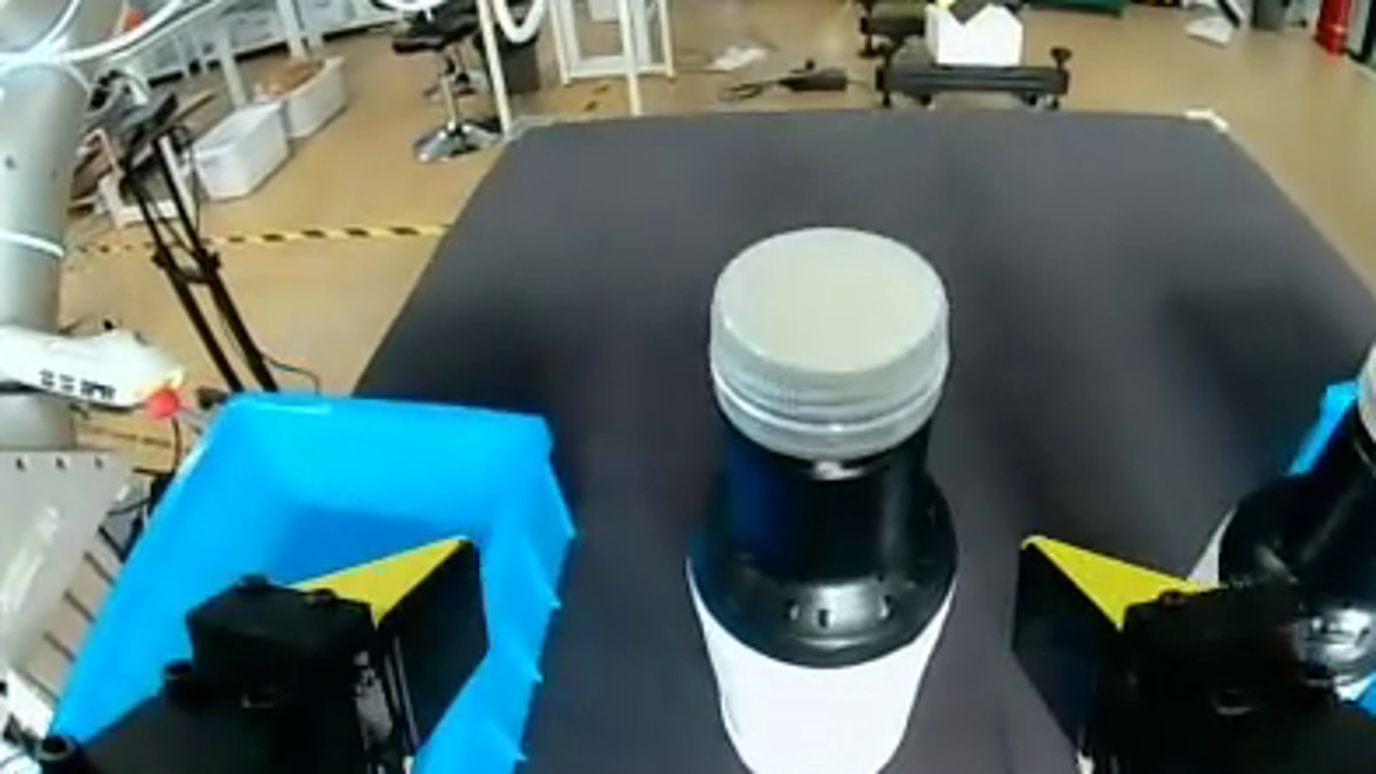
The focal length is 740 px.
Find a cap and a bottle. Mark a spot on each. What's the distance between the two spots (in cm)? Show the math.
Cap: at (828, 313), depth ≈ 11.6 cm
Bottle: at (828, 541), depth ≈ 12.9 cm
Offset in the image plane ≈ 4.2 cm
Depth offset = 12.9 − 11.6 = 1.3 cm
Distance = √(offset in the image plane² + depth offset²) = √(4.2² + 1.3²) = 4.4 cm
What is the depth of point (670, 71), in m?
2.824
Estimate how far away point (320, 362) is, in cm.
151.1
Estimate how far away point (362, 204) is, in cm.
209.2
